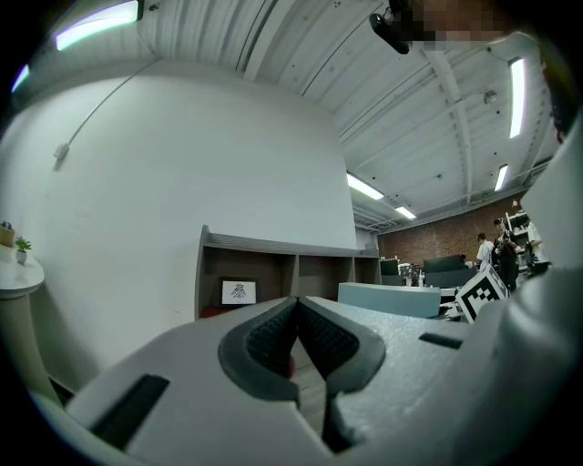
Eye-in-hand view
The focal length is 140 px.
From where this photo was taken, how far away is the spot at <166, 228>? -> 398 mm
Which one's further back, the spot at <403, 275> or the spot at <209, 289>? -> the spot at <403, 275>
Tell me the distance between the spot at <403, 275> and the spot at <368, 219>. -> 2696 mm
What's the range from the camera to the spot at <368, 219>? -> 4473 mm
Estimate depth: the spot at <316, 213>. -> 758 mm
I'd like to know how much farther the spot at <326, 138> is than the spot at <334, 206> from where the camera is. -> 178 mm
